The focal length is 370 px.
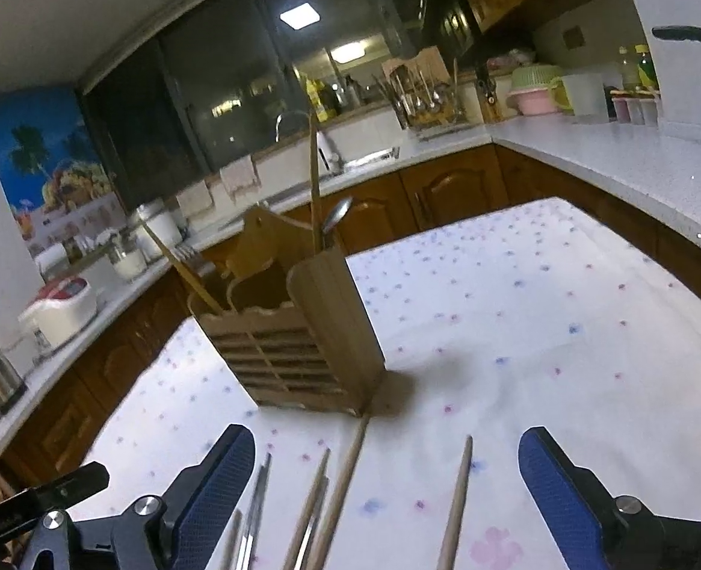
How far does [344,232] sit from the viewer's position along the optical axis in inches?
54.74

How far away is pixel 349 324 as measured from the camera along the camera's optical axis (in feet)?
0.970

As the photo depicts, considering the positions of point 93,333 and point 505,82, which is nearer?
point 93,333

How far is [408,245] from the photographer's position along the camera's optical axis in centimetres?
60.4

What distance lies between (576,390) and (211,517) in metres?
0.245

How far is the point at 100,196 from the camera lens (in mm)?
1946

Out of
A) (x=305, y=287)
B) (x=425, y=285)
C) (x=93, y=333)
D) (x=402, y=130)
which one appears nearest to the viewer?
(x=305, y=287)

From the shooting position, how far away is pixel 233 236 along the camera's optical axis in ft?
4.763

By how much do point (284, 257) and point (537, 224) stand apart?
367 millimetres

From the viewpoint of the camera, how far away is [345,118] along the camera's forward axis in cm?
167.2

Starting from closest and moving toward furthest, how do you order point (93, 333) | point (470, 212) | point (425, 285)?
point (425, 285) < point (93, 333) < point (470, 212)

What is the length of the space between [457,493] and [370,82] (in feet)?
6.319

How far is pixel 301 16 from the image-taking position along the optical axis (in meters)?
1.629

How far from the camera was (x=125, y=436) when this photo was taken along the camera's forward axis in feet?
1.388

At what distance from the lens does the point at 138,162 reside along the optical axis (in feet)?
6.803

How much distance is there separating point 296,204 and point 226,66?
46.88 inches

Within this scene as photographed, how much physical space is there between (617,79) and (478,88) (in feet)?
2.134

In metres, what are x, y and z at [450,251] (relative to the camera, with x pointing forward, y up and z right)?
(0.522, 0.050, 0.143)

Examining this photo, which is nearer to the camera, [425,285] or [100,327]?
[425,285]

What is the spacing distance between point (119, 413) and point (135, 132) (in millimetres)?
2201

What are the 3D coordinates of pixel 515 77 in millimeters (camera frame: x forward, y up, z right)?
(1349, 948, 699)

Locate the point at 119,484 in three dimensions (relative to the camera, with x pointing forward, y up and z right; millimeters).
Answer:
(331, -223, -284)
